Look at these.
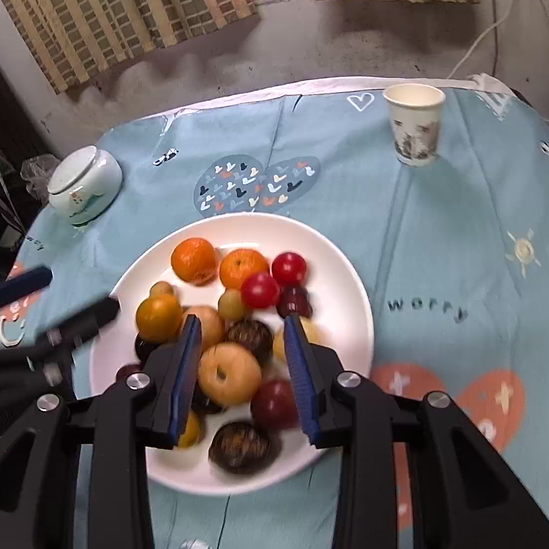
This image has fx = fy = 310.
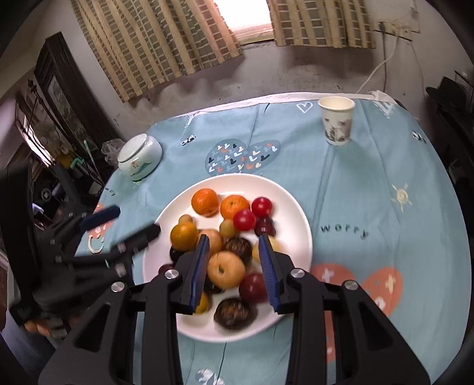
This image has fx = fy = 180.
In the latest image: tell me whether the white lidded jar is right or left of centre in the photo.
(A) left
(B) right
A
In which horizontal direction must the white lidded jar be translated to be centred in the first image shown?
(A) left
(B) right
B
